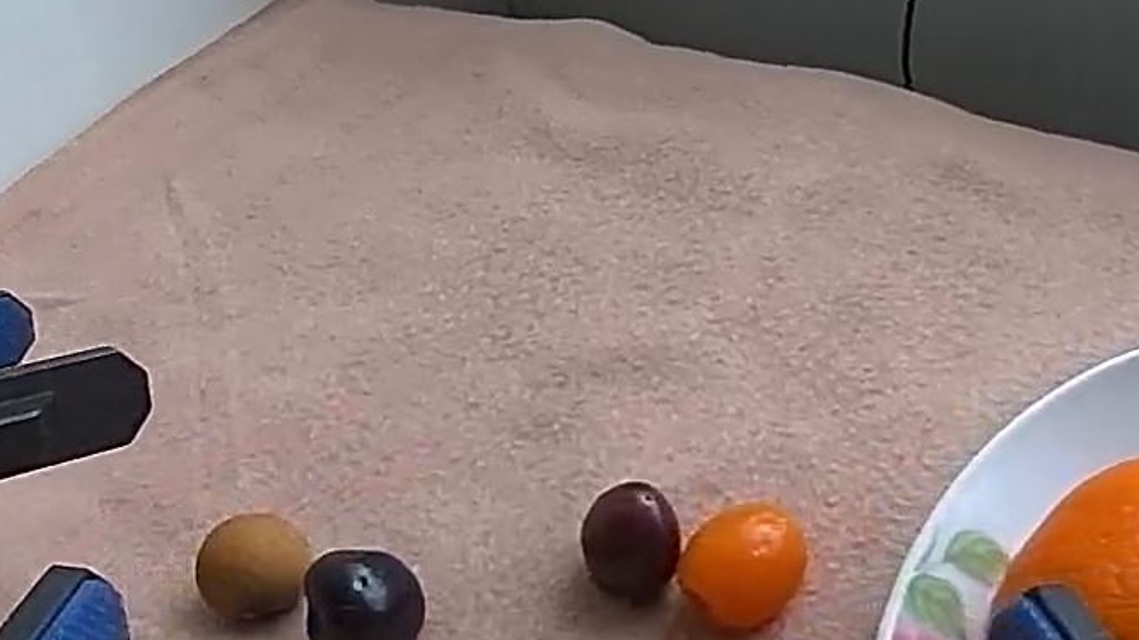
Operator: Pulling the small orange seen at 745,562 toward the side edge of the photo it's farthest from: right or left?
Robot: Left.
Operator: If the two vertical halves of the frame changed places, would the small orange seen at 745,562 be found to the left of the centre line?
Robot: Yes.
